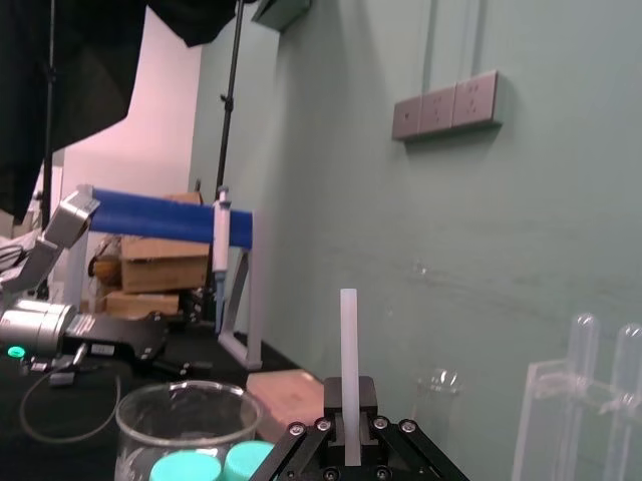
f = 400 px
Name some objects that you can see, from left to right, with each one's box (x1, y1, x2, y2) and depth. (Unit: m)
cardboard box: [104, 292, 179, 319], 1.736 m
clear glass beaker: [114, 381, 261, 481], 0.289 m
cardboard box: [121, 192, 209, 293], 1.815 m
white pipette: [213, 186, 231, 333], 0.668 m
turquoise cap: [224, 441, 274, 481], 0.206 m
cardboard box: [247, 370, 324, 443], 0.460 m
power outlet: [392, 96, 421, 140], 0.892 m
power outlet: [418, 86, 455, 134], 0.819 m
power outlet: [452, 71, 502, 127], 0.738 m
clear test tube rack: [512, 315, 642, 481], 0.226 m
clear test tube: [552, 314, 599, 481], 0.217 m

